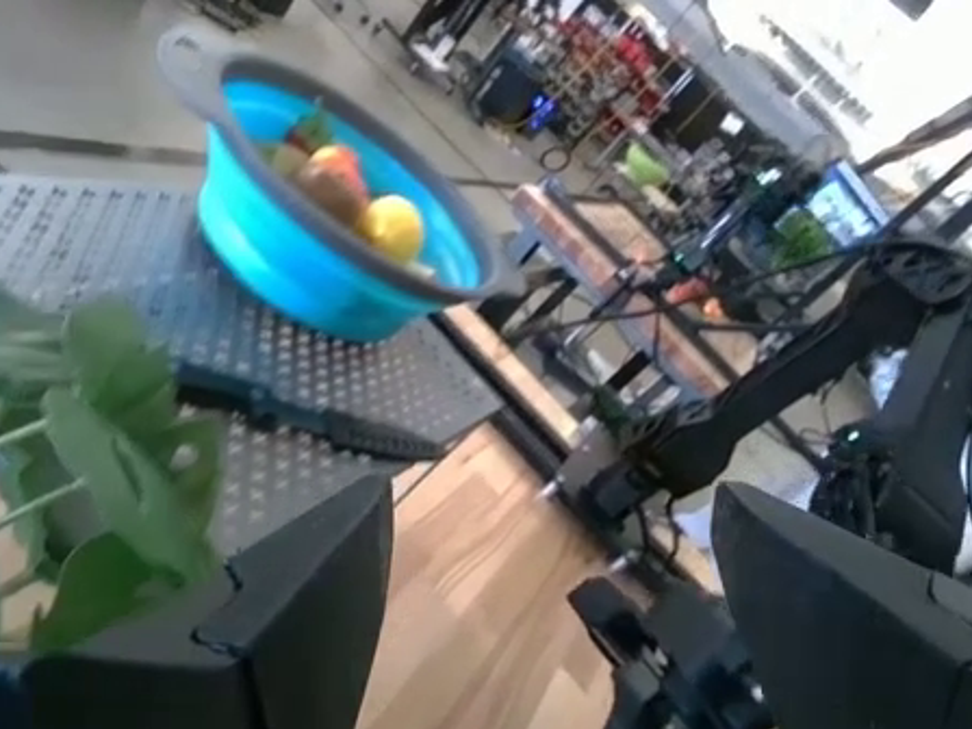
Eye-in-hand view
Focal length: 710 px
How far does the TCP still need to travel forward to reach the level of the round orange-yellow fruit at (389, 224)?
0.329 metres
How far does the TCP still need to travel forward to reach the level of the black-handled knife?
0.192 metres
How far does the TCP still need to travel forward to reach the level of the blue bowl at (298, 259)?
0.261 metres
